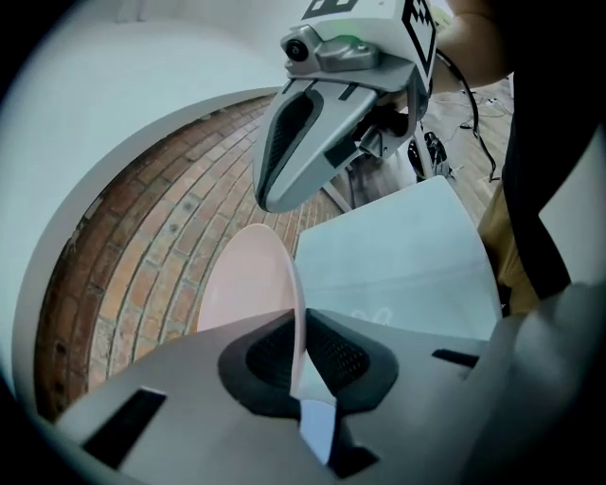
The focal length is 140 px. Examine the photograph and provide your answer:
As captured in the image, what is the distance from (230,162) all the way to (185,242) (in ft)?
1.50

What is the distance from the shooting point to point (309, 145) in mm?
78

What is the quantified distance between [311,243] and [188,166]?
636mm

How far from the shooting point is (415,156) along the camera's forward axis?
102.1 centimetres

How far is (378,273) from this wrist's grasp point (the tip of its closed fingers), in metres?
0.35

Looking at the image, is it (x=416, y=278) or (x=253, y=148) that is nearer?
(x=416, y=278)

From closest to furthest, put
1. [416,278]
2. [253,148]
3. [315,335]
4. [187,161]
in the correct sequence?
[315,335] → [416,278] → [187,161] → [253,148]

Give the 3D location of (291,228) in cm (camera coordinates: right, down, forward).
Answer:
(-6.5, -6.5, 79.0)

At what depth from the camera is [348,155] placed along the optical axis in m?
0.09

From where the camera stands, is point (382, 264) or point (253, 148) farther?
point (253, 148)

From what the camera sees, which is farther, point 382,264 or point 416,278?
point 382,264

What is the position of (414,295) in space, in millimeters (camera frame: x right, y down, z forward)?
(273, 134, 289)

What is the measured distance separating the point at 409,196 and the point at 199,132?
95.9 cm

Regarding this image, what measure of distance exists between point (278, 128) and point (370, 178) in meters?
2.24

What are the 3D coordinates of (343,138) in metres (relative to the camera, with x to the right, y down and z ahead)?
(0.024, -0.061, 0.074)

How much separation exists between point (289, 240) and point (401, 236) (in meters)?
0.52

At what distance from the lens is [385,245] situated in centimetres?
40.8

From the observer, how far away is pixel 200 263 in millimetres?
414

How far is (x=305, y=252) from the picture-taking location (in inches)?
26.66

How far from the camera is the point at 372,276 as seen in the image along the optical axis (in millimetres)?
395

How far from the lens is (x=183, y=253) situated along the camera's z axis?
38.2 centimetres

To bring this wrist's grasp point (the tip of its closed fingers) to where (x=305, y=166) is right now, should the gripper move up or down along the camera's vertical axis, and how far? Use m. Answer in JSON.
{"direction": "up", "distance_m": 0.099}

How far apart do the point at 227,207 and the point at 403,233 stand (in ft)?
2.12

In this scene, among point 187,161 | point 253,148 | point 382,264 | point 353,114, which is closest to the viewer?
point 353,114

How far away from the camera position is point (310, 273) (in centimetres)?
58.9

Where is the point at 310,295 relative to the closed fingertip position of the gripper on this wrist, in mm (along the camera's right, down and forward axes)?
(20, 155, 418)

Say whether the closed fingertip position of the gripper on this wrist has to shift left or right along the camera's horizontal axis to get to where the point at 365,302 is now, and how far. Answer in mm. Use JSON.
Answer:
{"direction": "right", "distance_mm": 168}
